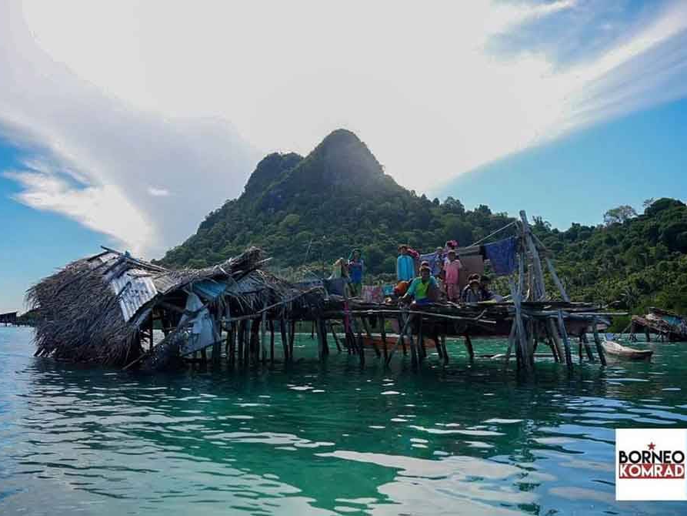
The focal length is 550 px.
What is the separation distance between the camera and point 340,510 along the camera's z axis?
440cm

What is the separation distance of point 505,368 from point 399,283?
3.97 meters

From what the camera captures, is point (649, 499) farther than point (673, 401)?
No

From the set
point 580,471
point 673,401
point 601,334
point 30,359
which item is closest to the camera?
point 580,471

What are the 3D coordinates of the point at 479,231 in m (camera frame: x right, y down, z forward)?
(15.96, -3.11, 65.57)

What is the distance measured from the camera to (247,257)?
1592cm

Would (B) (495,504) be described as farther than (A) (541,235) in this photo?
No

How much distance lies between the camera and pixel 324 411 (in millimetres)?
8745

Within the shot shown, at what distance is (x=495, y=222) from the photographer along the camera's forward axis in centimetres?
6941

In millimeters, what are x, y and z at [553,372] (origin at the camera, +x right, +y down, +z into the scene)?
(5565, 3031, 14877)

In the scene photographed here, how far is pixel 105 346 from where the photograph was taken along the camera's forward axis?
14.8 m

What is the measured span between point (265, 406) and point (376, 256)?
4947 cm

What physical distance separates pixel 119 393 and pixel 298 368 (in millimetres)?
6603

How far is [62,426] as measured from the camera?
7.45 m

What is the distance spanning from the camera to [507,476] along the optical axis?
5.30 m

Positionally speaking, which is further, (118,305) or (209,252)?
(209,252)

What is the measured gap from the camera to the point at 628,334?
1685 inches

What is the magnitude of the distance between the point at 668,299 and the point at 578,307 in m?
34.3

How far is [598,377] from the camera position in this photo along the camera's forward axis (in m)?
13.5

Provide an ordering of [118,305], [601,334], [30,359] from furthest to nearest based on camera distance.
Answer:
[601,334] → [30,359] → [118,305]

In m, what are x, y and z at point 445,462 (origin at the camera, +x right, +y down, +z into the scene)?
(1.04, 2.10, 5.74)

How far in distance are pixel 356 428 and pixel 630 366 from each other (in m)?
12.5

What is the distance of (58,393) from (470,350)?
470 inches
